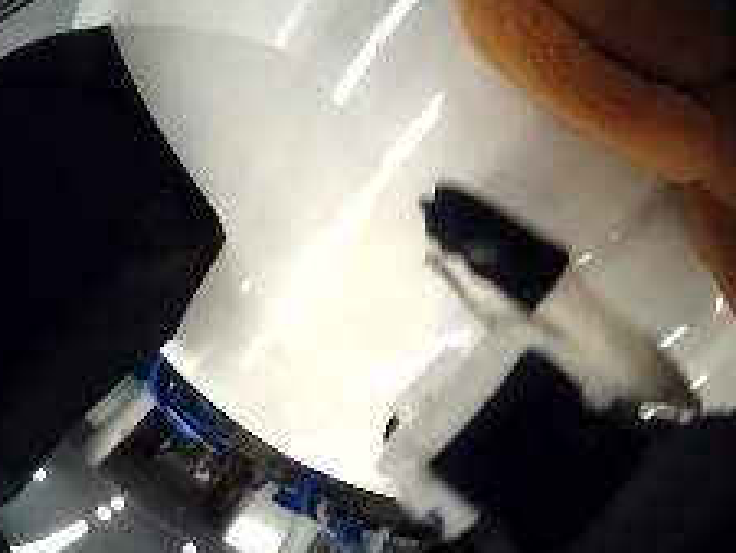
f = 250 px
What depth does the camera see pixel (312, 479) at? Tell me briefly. Approximately 141 cm.
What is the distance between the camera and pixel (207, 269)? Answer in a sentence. Pixel (207, 269) sits about 14 cm away.
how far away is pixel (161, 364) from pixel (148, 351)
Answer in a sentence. It's about 62 cm.
